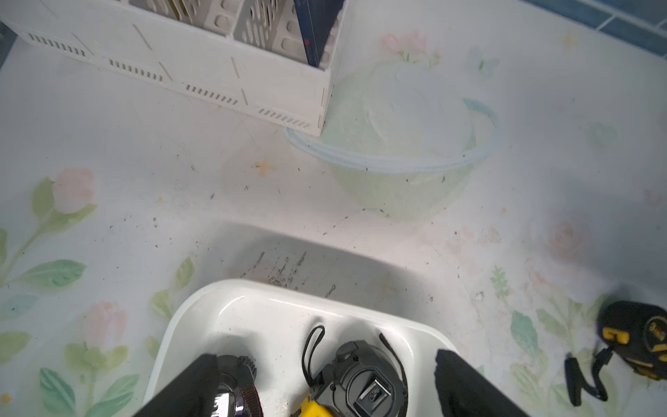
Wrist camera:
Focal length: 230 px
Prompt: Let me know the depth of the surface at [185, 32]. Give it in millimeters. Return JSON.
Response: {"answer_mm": 181}

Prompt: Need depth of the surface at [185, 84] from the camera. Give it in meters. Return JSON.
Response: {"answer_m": 0.242}

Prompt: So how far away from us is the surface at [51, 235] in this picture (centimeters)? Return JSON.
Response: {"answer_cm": 22.6}

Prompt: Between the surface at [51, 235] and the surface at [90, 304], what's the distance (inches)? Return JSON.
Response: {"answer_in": 2.9}

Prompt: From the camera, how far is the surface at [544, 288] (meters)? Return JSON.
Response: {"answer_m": 0.286}

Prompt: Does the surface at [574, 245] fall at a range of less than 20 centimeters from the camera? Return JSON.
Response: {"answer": false}

